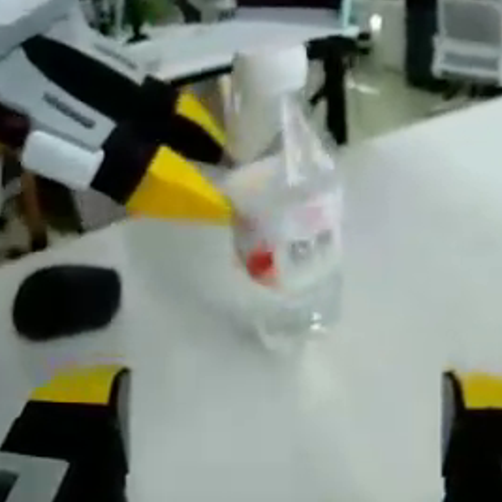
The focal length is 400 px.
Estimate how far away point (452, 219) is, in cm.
33.9
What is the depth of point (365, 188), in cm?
40.0
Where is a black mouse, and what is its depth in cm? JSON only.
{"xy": [66, 299], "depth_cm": 26.5}
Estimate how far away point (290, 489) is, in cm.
15.5
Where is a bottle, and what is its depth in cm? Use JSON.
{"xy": [284, 183], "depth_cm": 18.0}
